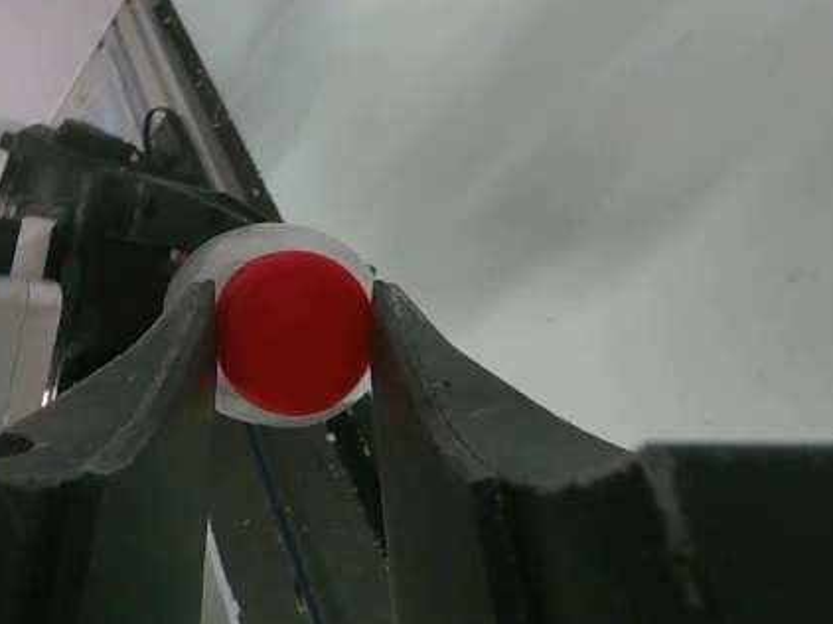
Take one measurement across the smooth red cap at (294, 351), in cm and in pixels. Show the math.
Actual span: about 3.0 cm
Opposite edges: (294, 251), (294, 415)
Apparent span = 415 - 251 = 164 px
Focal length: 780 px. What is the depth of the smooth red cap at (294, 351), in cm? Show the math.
Distance from the camera = focal length * actual span / apparent span = 780 * 3.0 / 164 = 14.3 cm
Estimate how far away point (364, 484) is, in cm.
41.7
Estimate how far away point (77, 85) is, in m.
0.850
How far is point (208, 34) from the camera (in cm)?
66.4
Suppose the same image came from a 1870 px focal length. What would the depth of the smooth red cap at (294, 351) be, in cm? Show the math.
Distance from the camera = focal length * actual span / apparent span = 1870 * 3.0 / 164 = 34.2 cm
